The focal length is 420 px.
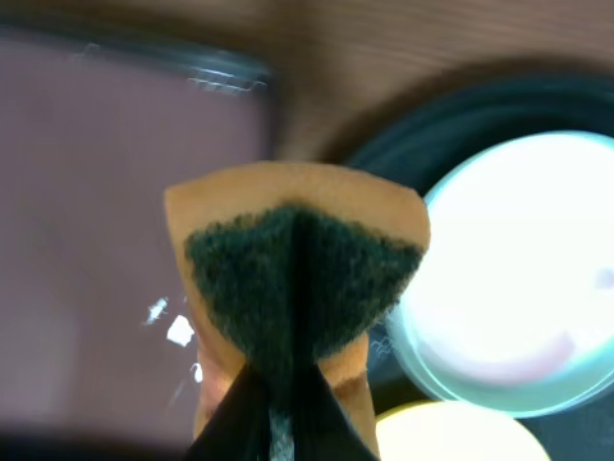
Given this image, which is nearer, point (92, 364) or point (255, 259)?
point (255, 259)

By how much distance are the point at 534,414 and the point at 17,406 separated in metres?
0.362

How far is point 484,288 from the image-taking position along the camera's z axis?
28.2 centimetres

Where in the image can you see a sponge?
[297, 256]

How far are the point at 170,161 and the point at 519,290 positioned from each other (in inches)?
9.48

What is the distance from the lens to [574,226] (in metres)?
0.278

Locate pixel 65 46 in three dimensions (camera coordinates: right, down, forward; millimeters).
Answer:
(-135, -103, 222)

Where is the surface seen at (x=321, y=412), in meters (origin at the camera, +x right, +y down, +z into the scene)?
(0.002, 0.029, 0.067)

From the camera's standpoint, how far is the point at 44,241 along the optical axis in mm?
244

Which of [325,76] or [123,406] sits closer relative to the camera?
[325,76]

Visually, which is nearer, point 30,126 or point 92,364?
point 30,126

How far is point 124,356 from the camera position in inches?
10.51

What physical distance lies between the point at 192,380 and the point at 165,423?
38 mm

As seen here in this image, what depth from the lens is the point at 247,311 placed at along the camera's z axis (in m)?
0.077

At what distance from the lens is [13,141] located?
229 millimetres

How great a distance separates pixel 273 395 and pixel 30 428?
28.2 centimetres

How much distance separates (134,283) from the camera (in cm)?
25.7

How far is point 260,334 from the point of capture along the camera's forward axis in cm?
7.8
